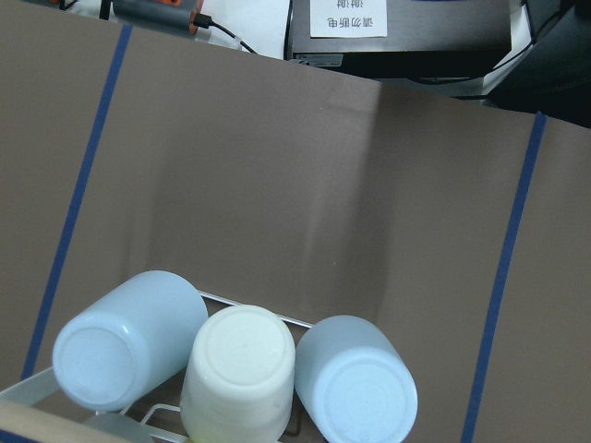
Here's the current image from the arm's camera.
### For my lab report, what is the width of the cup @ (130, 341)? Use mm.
I'd estimate 61 millimetres.

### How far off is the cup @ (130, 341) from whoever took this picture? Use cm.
That's 23 centimetres.

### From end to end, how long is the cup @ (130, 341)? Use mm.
Roughly 98 millimetres.

